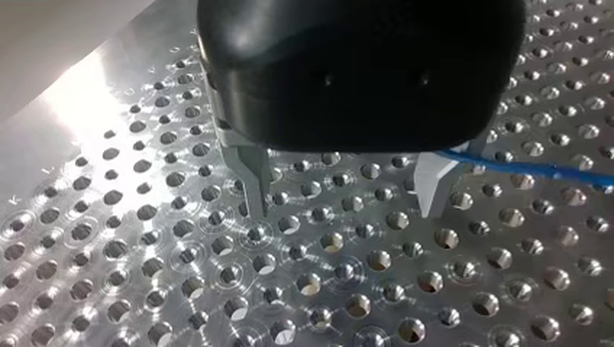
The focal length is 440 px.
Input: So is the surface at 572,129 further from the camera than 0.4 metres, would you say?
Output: No.
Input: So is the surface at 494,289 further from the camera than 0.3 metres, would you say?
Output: No.
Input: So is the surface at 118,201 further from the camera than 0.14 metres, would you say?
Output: Yes.
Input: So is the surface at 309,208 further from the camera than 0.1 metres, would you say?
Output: Yes.
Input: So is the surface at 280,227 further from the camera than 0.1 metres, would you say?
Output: Yes.
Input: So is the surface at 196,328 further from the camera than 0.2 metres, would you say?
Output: No.
